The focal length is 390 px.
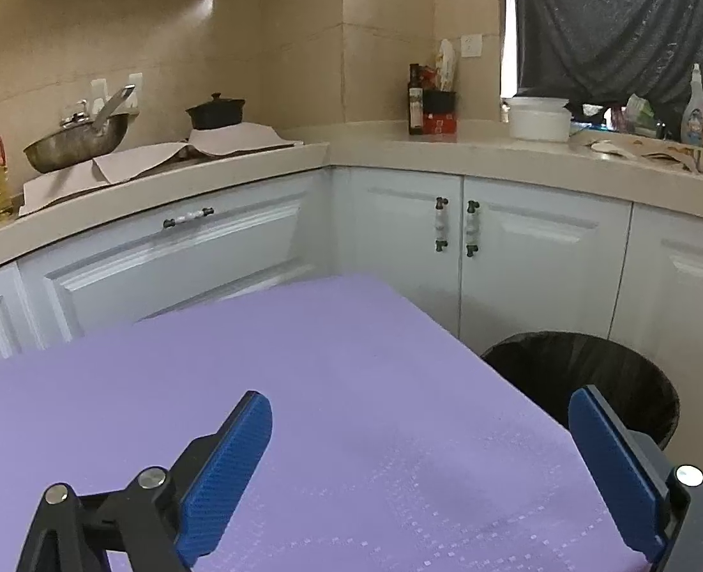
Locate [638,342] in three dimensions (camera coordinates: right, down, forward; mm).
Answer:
(508, 104, 557)

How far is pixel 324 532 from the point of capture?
0.21 metres

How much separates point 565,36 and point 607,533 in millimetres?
1326

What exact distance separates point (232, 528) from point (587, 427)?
0.752 feet

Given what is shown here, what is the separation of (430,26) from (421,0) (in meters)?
0.11

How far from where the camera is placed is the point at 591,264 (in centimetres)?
59.1

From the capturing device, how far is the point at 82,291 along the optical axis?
0.65m

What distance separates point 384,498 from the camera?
0.23 meters

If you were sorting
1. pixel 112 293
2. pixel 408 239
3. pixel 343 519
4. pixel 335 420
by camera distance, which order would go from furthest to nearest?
pixel 408 239 > pixel 112 293 > pixel 335 420 > pixel 343 519

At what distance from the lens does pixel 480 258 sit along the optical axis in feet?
2.52

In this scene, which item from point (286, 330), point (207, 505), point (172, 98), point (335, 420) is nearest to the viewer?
point (207, 505)

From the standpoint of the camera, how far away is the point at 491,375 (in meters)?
0.34

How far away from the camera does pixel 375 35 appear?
1033 millimetres

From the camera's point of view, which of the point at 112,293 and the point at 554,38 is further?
the point at 554,38

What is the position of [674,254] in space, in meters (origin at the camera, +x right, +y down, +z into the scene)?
(0.510, -0.054, 0.468)

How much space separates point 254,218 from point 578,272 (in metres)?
0.71

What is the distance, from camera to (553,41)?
37.88 inches

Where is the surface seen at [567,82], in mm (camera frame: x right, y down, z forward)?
(649, -650, 971)

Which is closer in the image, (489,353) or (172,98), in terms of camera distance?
(489,353)

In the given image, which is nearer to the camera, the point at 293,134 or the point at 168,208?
the point at 168,208

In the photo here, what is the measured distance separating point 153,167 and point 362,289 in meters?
0.54

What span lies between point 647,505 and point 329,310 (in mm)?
445

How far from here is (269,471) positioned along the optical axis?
10.29 inches
